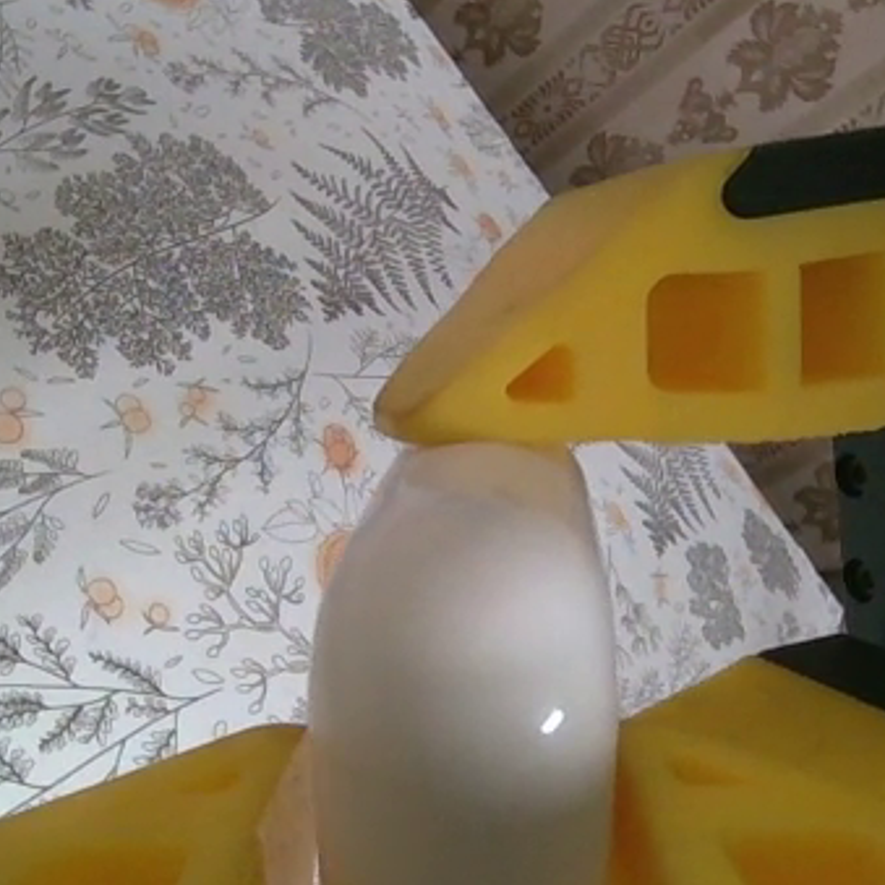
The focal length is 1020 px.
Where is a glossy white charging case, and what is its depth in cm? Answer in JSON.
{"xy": [468, 734], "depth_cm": 7.2}
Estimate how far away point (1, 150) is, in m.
0.37
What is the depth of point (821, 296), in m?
0.09
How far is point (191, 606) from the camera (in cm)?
33.7
